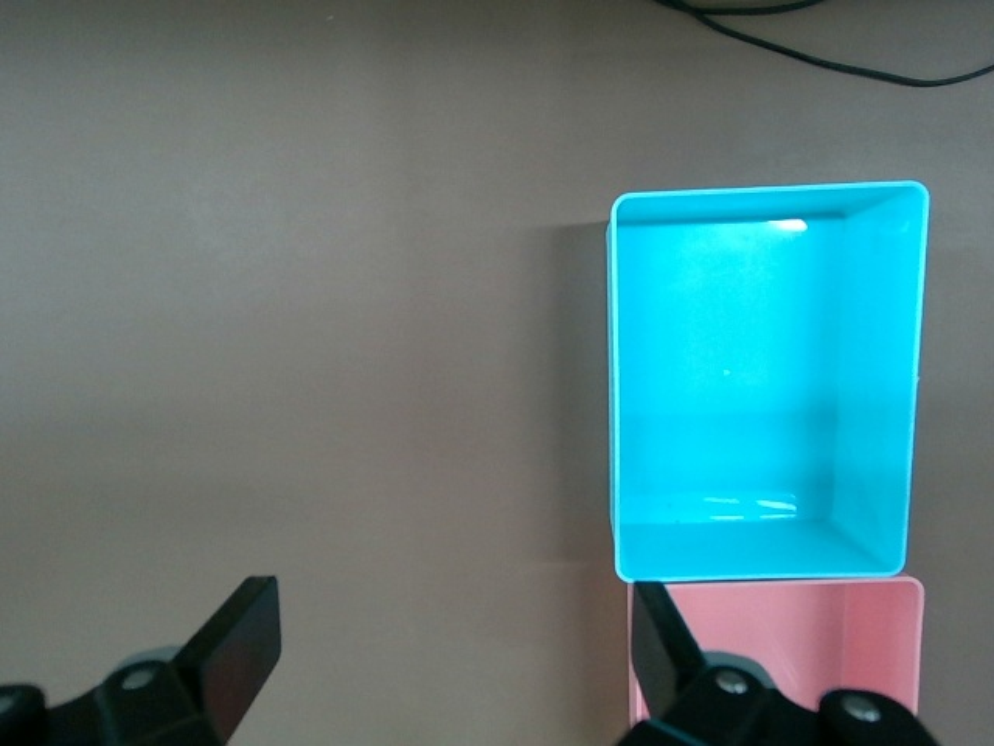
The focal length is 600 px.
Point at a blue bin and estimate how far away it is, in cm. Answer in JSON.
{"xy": [764, 306], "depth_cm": 56.6}
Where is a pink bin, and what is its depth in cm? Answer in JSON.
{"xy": [823, 636], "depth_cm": 60.7}
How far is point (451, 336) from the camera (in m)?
0.58
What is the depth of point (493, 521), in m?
0.61
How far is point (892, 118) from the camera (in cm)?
53.9
